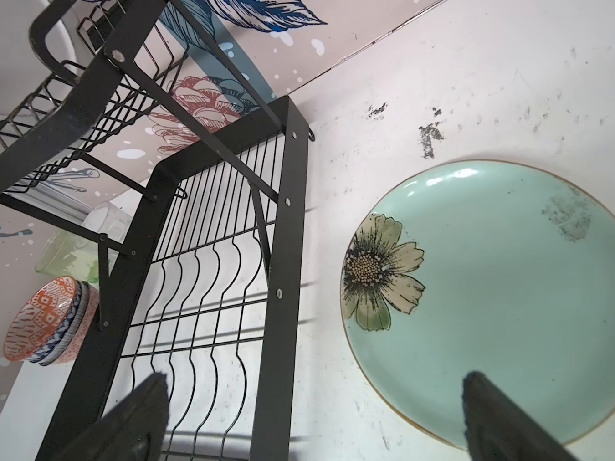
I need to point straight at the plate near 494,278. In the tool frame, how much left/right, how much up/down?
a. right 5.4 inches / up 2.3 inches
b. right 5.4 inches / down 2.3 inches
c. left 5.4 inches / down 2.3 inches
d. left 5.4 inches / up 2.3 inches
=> b
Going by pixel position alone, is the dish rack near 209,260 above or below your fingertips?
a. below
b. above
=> b
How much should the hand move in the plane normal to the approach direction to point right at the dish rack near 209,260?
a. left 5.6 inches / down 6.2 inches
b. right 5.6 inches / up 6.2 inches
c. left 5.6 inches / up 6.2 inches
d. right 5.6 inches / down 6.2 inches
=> a
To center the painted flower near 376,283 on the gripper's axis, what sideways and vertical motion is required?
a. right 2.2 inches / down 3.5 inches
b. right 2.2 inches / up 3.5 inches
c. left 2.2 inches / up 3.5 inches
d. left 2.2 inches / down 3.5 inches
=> a
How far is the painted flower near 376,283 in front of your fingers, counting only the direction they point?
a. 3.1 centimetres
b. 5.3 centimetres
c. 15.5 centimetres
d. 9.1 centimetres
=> c
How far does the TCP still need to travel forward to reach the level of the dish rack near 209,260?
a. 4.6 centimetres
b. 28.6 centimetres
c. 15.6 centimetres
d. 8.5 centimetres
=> b
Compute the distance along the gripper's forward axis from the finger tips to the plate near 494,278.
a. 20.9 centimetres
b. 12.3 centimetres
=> b
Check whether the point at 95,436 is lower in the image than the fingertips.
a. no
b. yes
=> b
